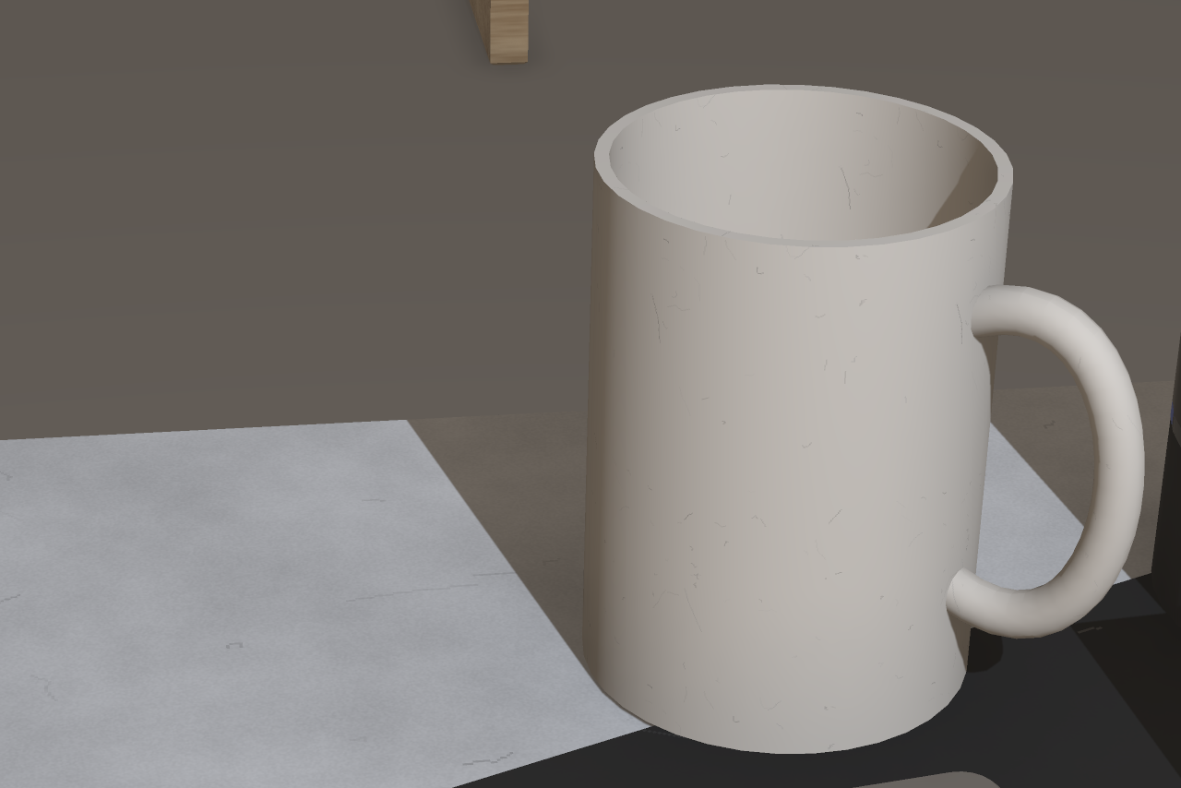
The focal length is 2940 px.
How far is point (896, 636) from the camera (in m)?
0.597
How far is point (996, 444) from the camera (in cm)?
72.8
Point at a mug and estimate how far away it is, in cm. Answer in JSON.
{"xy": [813, 416], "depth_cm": 56.8}
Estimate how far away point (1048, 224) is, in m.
2.919
